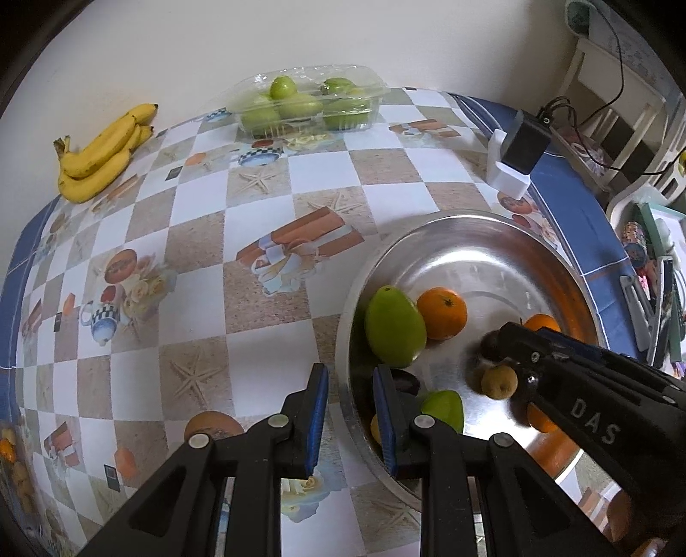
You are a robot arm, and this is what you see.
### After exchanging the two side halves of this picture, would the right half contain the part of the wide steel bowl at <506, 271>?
no

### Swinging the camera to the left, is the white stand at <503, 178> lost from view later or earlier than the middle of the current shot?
earlier

